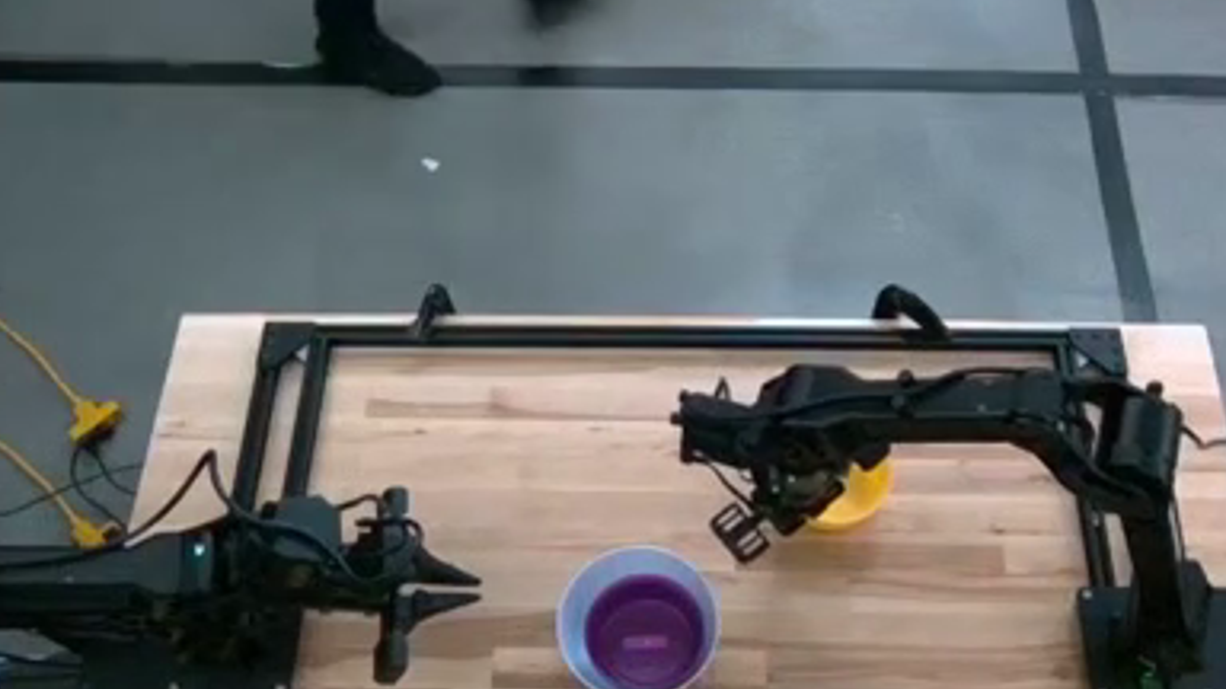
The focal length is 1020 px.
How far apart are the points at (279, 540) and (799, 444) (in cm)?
42.6
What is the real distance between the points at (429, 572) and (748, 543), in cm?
30.6
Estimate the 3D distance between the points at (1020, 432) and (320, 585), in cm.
59.8
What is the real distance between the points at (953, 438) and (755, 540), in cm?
25.6
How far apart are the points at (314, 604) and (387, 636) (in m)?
0.072
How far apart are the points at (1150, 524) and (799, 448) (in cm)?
27.7
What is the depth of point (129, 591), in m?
0.837
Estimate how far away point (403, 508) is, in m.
0.960
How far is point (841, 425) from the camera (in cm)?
79.7
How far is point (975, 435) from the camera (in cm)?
75.7
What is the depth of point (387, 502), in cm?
96.2
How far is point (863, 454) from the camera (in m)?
0.986
